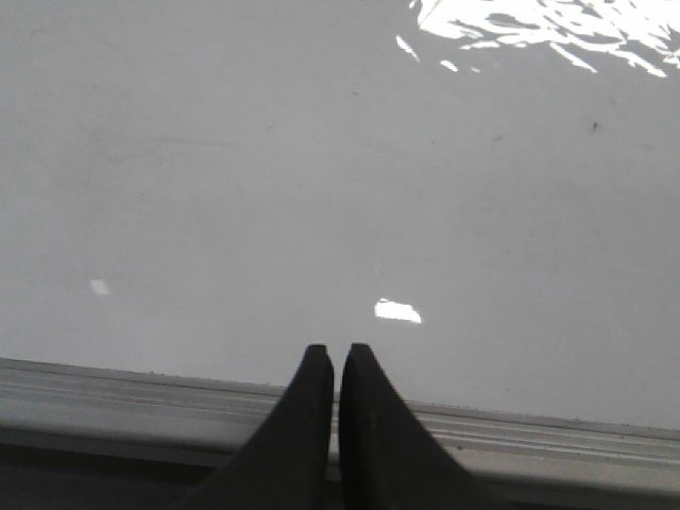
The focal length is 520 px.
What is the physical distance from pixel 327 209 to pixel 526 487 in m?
0.10

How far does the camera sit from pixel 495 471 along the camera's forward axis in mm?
162

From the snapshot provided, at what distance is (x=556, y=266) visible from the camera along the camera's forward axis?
0.550 ft

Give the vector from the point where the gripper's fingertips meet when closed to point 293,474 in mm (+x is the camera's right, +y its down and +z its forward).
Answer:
(-6, -2, -49)

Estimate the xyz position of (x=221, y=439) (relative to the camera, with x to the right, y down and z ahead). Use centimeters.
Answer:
(-3.6, 6.3, 16.1)

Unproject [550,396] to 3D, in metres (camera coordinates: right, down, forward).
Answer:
(0.066, 0.051, 0.165)

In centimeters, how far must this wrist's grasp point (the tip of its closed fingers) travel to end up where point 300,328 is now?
5.3

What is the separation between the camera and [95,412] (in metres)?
0.16

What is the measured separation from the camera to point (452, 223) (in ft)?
0.56

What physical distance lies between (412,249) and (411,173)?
0.03 meters

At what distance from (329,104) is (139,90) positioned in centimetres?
6.5

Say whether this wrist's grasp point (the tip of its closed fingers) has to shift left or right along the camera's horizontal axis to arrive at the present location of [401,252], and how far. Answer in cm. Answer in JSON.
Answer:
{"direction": "right", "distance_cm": 2.0}

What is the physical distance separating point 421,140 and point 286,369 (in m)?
0.09

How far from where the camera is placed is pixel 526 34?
0.583ft

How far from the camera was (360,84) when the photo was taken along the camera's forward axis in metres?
0.18

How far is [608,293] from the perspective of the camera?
6.57 inches

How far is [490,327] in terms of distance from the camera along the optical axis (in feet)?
0.55

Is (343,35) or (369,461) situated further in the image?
(343,35)

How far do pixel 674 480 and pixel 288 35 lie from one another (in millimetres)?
188

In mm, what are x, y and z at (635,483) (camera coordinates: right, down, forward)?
(90, 76, 161)

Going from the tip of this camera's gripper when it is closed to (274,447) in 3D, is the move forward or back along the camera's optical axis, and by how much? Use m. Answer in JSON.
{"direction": "back", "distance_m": 0.042}

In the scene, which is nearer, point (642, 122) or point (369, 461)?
point (369, 461)

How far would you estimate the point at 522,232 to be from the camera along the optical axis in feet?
0.55

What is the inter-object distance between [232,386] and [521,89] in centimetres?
13.4
